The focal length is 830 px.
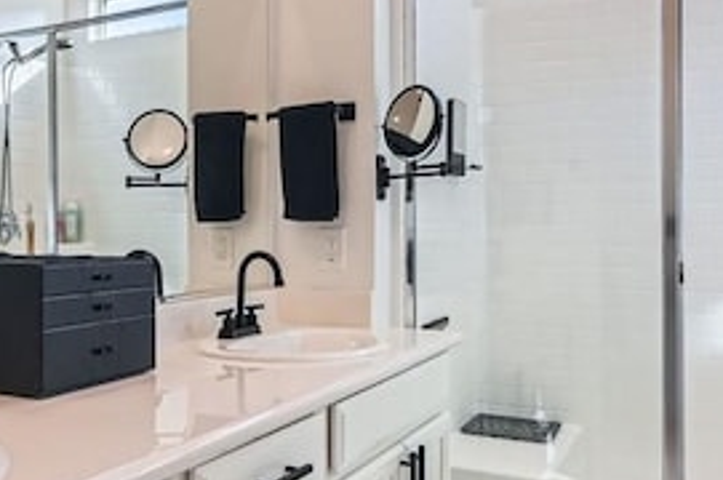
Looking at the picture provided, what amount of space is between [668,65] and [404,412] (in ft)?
4.86

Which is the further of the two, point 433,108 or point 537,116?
point 537,116

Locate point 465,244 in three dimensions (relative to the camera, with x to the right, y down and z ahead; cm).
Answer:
(36, 1, 297)

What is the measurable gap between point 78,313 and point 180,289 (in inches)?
30.0

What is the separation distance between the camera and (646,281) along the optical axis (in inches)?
115

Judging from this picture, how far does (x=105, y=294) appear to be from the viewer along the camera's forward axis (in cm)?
138

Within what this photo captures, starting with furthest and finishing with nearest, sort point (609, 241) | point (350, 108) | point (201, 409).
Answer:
point (609, 241), point (350, 108), point (201, 409)

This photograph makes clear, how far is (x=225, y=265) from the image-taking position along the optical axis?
2.26m

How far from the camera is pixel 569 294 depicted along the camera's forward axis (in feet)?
10.1

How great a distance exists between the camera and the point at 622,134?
9.60ft

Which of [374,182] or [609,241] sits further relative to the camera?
[609,241]

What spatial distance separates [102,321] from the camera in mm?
1371

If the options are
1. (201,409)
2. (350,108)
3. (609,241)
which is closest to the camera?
(201,409)

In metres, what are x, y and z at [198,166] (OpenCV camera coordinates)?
(-0.44, -0.20, 2.17)

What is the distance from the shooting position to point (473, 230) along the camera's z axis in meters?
3.04

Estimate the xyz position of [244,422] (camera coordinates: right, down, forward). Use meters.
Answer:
(-0.17, 0.25, 1.15)

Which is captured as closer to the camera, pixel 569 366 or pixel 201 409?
pixel 201 409

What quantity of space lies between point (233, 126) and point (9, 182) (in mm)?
764

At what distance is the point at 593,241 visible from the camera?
9.90 feet

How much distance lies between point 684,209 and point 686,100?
19.1 inches

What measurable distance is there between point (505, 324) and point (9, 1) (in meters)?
2.15

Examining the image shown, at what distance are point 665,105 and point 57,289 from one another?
202 cm

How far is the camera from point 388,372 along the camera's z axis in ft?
5.45
